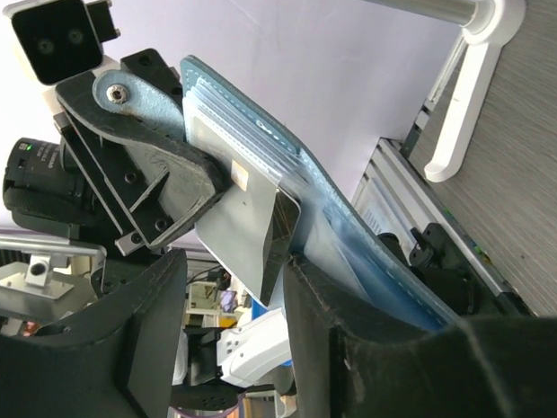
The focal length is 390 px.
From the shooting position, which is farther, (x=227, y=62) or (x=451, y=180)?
(x=227, y=62)

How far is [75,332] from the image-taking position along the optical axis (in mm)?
66

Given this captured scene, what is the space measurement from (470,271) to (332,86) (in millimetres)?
334

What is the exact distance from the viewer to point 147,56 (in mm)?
210

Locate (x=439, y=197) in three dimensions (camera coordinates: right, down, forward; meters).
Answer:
(0.206, -0.015, 0.521)

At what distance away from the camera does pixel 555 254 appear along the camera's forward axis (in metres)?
0.367

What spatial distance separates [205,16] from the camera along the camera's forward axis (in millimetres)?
521

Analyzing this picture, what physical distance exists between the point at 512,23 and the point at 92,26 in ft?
1.382

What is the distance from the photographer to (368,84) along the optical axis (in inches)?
24.57

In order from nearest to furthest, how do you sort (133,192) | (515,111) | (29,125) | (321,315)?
(321,315) → (133,192) → (515,111) → (29,125)

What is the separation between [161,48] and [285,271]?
50.2 cm

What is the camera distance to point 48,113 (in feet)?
1.802

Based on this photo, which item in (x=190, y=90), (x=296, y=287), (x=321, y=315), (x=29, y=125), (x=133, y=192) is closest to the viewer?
(x=321, y=315)

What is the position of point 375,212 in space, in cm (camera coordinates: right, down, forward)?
(16.1, 0.6, 66.8)

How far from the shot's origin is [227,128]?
0.133 m

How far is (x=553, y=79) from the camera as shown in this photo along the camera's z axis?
0.389m

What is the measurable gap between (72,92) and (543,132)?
41.1 centimetres

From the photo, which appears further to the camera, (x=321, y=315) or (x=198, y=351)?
(x=198, y=351)

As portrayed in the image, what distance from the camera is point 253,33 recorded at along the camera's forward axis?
1.795 ft

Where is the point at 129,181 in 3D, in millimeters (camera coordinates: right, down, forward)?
(-76, -14, 191)

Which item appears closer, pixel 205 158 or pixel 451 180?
pixel 205 158

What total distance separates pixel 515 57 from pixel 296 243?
419 mm

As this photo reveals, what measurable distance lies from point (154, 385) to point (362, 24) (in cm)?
58.5
